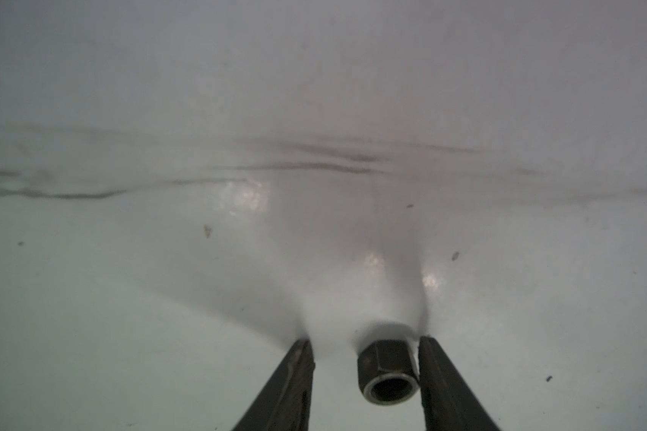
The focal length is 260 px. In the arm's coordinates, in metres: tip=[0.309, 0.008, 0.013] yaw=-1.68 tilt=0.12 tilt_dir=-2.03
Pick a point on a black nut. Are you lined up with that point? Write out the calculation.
Black nut: pixel (387, 370)
Going straight down, the gripper lands at: (355, 348)
Gap right in the image ≈ 0.010 m
Gap up in the image ≈ 0.000 m
Image right, in the arm's axes = (cos(yaw), sin(yaw)) = (cos(-1.68), sin(-1.68)) = (-0.109, -0.994)
Image up, in the arm's axes = (-sin(yaw), cos(yaw)) = (0.994, -0.109)
Move = gap right · image right + gap up · image up = 0.010 · (-0.109, -0.994) + 0.000 · (0.994, -0.109) = (-0.001, -0.010) m
New position = tip + move = (0.309, 0.008) + (-0.001, -0.010) = (0.308, -0.002) m
Distance to move = √((-0.001)² + (-0.010)²) = 0.010 m
Lined up (within 0.02 m)? 0.010 < 0.02, so yes
